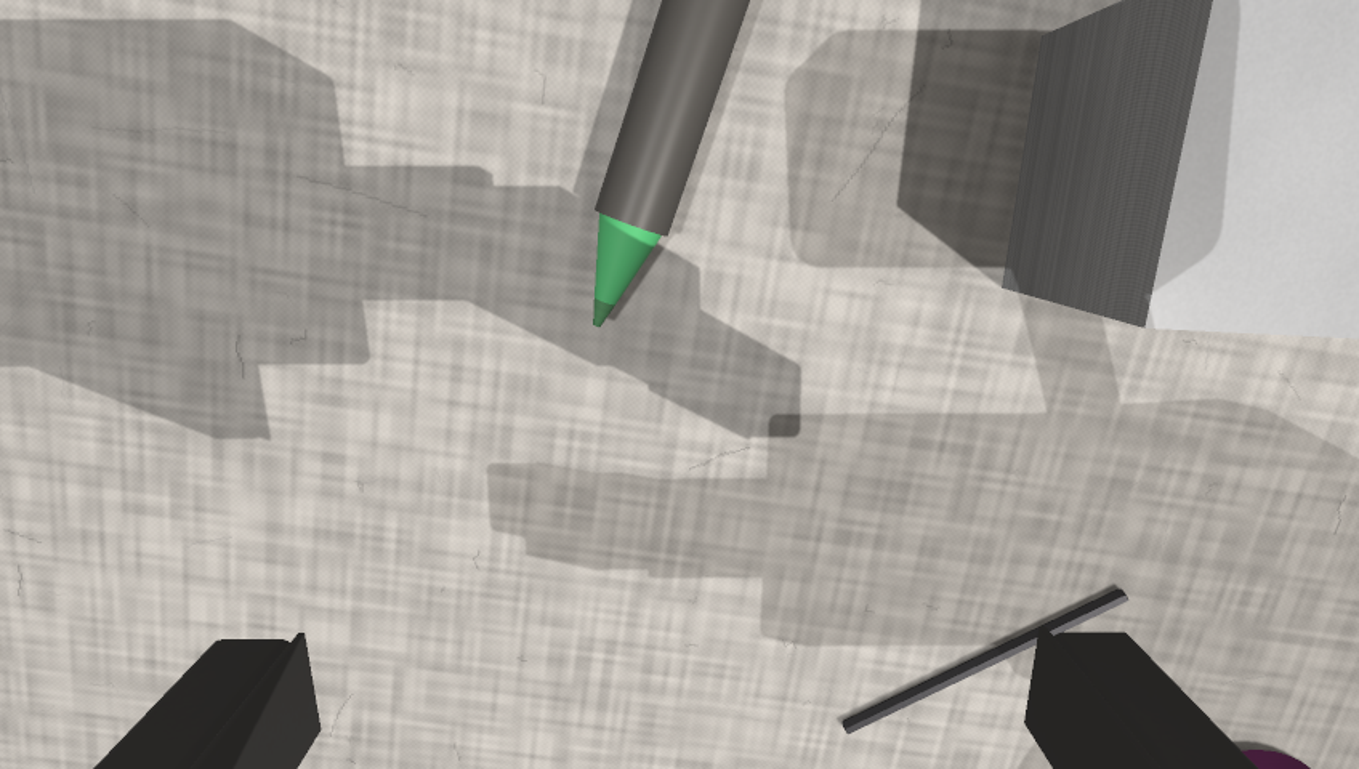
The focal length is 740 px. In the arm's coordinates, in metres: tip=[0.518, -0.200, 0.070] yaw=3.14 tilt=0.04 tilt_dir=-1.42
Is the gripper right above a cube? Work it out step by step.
Cube: at (1196, 167)
Going straight down, the gripper lands at: (674, 490)
Gap right in the image ≈ 0.080 m
Gap up in the image ≈ 0.074 m
Image right, in the arm's axes = (cos(yaw), sin(yaw)) = (cos(3.14), sin(3.14)) = (-1.000, 0.002)
Image up, in the arm's axes = (-sin(yaw), cos(yaw)) = (-0.002, -1.000)
Move = gap right · image right + gap up · image up = 0.080 · (-1.000, 0.002) + 0.074 · (-0.002, -1.000) = (-0.080, -0.074) m
Goal = tip + move = (0.518, -0.200) + (-0.080, -0.074) = (0.438, -0.274) m
Distance to move = √((-0.080)² + (-0.074)²) = 0.109 m
Lined up (within 0.02 m)? 0.109 ≥ 0.02, so no
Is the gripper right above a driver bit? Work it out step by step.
Driver bit: at (983, 660)
Going straight down, the gripper lands at: (674, 490)
Gap right in the image ≈ 0.080 m
Gap up in the image ≈ -0.047 m
Image right, in the arm's axes = (cos(yaw), sin(yaw)) = (cos(3.14), sin(3.14)) = (-1.000, 0.002)
Image up, in the arm's axes = (-sin(yaw), cos(yaw)) = (-0.002, -1.000)
Move = gap right · image right + gap up · image up = 0.080 · (-1.000, 0.002) + (-0.047) · (-0.002, -1.000) = (-0.080, 0.047) m
Goal = tip + move = (0.518, -0.200) + (-0.080, 0.047) = (0.438, -0.153) m
Distance to move = √((-0.080)² + 0.047²) = 0.093 m
Lined up (within 0.02 m)? 0.093 ≥ 0.02, so no
